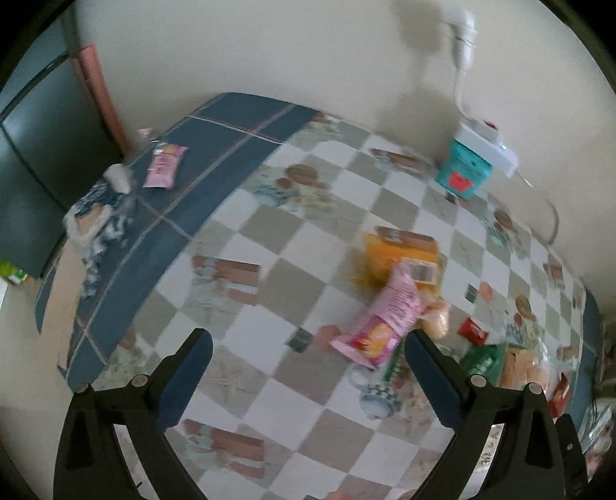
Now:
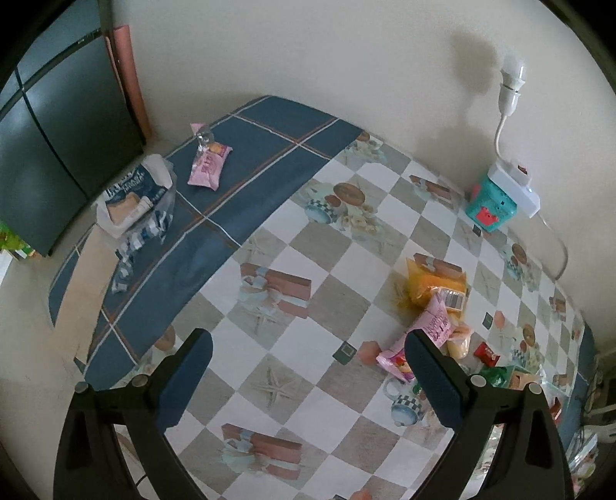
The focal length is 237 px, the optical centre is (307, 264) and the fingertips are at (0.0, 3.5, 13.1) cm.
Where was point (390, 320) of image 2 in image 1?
[350, 301]
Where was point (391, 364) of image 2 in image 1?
[352, 349]
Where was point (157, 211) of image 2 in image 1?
[114, 216]
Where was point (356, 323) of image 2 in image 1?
[310, 306]
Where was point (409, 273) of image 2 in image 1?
[367, 247]
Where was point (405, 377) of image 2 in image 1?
[372, 364]
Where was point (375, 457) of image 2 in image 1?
[347, 454]
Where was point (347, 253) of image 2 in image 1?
[298, 234]
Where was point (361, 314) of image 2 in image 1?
[315, 296]
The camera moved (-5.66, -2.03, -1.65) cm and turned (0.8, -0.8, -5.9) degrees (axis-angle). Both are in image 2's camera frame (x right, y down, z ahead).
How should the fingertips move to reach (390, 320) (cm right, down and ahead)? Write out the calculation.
Same point in image 1: (350, 301)
Lens distortion: too large to triangulate
Depth ≈ 28.2 cm
Right of the camera ≈ 10.7 cm
Down from the camera ≈ 7.1 cm
From the fingertips = (right, down, depth) - fingertips = (10.7, 7.1, 28.2) - (0.0, 3.5, 13.1) = (10.7, 3.6, 15.1) cm
If I closed now, would that point be between the fingertips? no
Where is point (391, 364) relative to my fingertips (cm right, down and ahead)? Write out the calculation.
Same point in image 1: (352, 349)
Lens distortion: too large to triangulate
Depth ≈ 23.3 cm
Right of the camera ≈ 9.3 cm
Down from the camera ≈ 11.0 cm
From the fingertips = (right, down, depth) - fingertips = (9.3, 11.0, 23.3) - (0.0, 3.5, 13.1) = (9.3, 7.5, 10.2) cm
If I closed now, would that point be between the fingertips? no
